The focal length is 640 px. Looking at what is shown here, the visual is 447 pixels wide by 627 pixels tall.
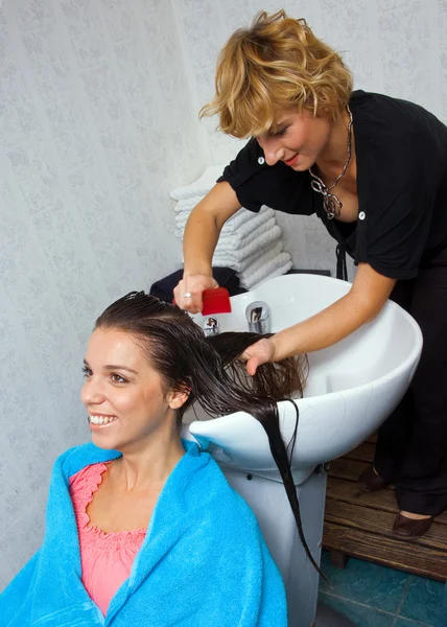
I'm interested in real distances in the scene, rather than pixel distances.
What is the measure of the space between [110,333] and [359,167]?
63 cm

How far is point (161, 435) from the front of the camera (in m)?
1.28

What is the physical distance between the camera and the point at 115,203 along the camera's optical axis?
205 cm

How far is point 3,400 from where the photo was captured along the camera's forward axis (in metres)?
1.72

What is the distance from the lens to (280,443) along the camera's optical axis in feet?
3.76

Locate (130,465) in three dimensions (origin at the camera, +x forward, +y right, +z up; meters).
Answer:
(1.32, -0.19, -0.31)

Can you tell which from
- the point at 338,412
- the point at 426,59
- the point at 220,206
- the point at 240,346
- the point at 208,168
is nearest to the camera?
the point at 338,412

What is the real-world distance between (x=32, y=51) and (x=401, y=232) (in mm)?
1117

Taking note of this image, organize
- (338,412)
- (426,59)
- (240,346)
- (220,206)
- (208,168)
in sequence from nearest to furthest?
(338,412) → (240,346) → (220,206) → (426,59) → (208,168)

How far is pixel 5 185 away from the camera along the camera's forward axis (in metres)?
1.68

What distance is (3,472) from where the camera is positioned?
1.74m

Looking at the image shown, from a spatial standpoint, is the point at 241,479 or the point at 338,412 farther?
the point at 241,479

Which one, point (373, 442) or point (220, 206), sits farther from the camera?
point (373, 442)

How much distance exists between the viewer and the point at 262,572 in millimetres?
1138

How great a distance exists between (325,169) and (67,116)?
81 centimetres

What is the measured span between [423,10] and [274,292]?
1.02 meters

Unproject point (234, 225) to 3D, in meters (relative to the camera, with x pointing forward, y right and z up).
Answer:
(2.25, 0.04, 0.31)

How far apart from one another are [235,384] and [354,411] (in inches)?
10.1

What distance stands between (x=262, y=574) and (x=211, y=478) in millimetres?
198

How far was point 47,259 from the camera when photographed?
1.81m

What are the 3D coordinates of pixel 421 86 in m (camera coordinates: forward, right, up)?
(2.06, 0.64, 0.73)

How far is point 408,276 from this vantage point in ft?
4.38

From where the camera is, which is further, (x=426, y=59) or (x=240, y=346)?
(x=426, y=59)
